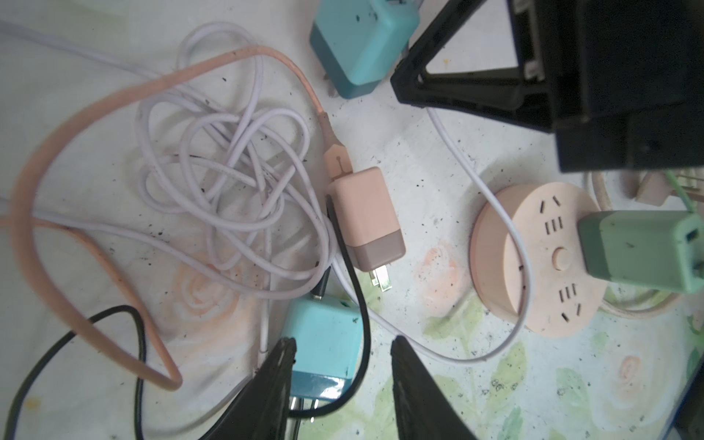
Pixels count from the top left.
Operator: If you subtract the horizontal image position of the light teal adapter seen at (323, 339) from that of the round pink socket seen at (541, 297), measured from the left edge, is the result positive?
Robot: yes
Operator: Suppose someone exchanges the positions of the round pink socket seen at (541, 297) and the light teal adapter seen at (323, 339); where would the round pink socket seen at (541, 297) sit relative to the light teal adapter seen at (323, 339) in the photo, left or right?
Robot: left
